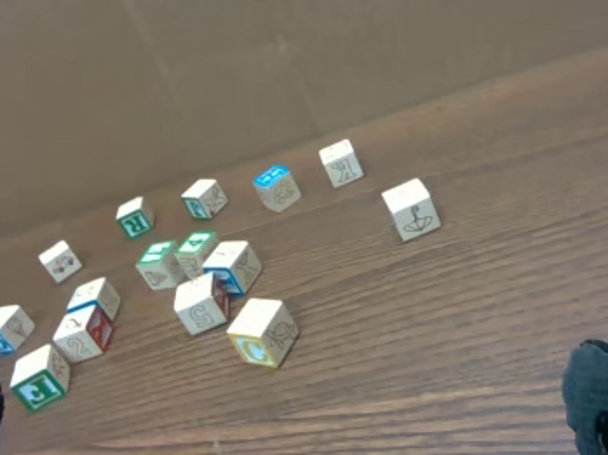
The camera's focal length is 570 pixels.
how far do I still have to push forward to be even with the animal-picture cube @ (x=202, y=298)
(A) 0.12 m
(B) 0.26 m
Answer: (B) 0.26 m
Compute the lateral displacement of the blue-faced cube @ (x=276, y=187) from the center of the fingertips.
(A) left by 0.02 m
(B) right by 0.02 m
Answer: (A) left by 0.02 m
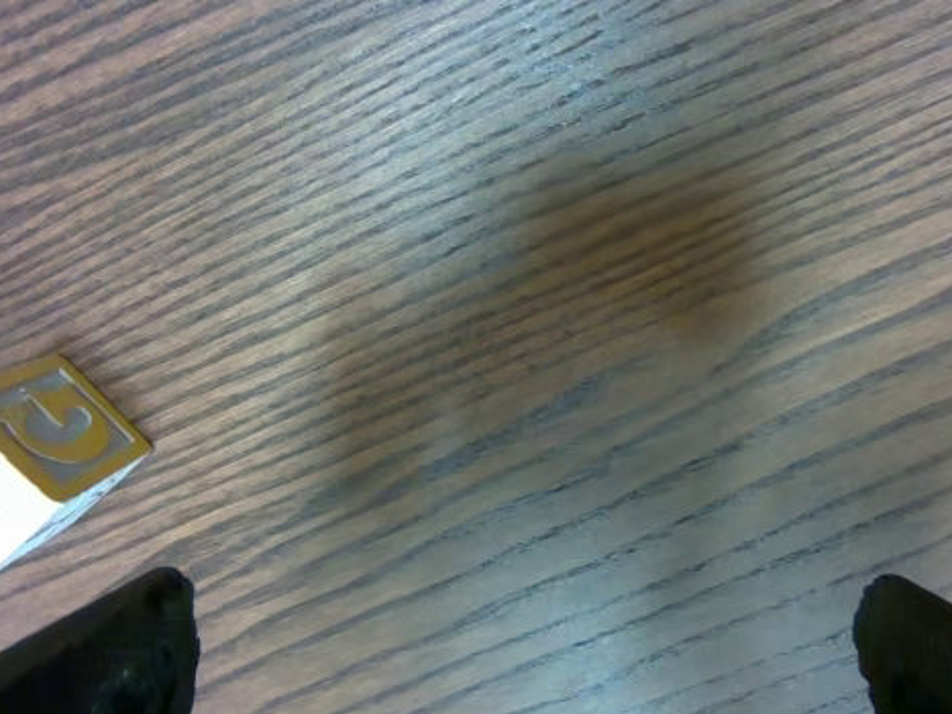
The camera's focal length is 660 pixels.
how far do I still have to push forward to be even with the cube @ (x=15, y=449)
No need to be exact.
Answer: 0.04 m
Compute the lateral displacement of the cube @ (x=15, y=449) from the center of the fingertips.
(A) right by 0.11 m
(B) left by 0.11 m
Answer: (B) left by 0.11 m
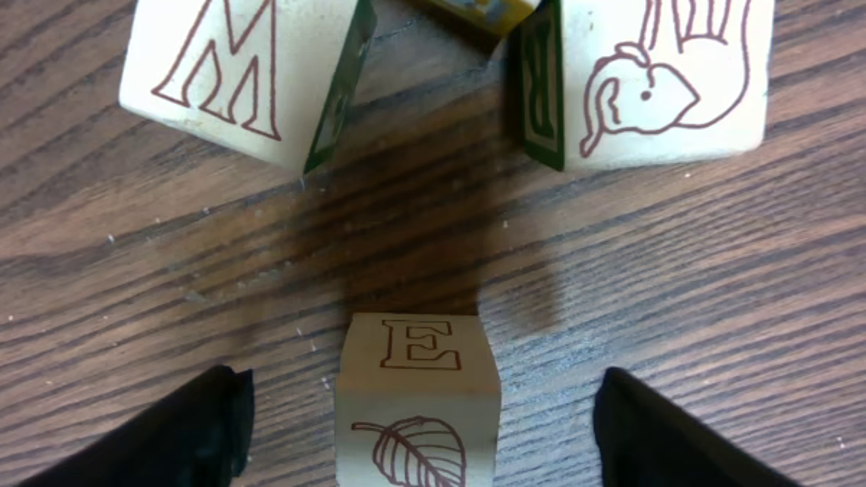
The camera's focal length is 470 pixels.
Compute the lateral displacement of the elephant cube @ (x=646, y=38) from the center of the fingertips.
(A) right by 0.04 m
(B) left by 0.04 m
Answer: (A) right by 0.04 m
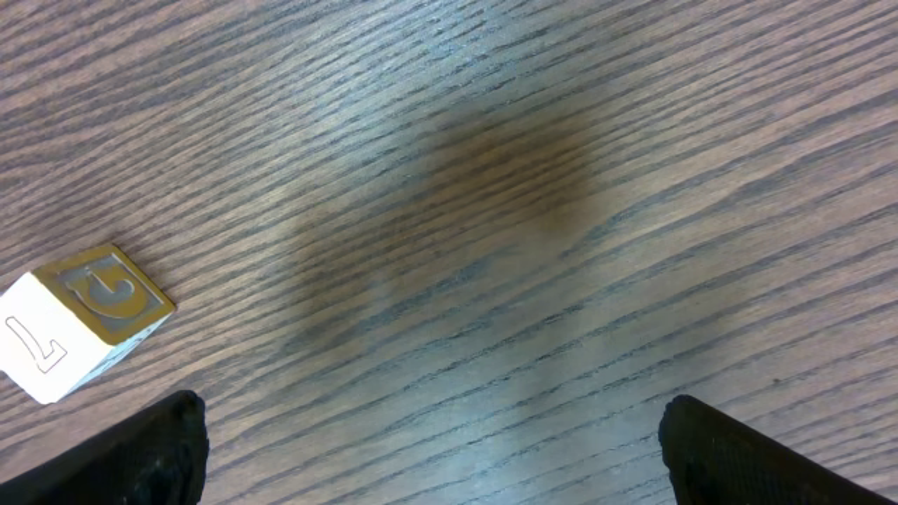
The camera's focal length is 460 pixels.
Compute the lateral displacement of the tan-and-white letter cube @ (x=82, y=307) from the center of the fingertips.
(A) left by 0.10 m
(B) right by 0.10 m
Answer: (A) left by 0.10 m
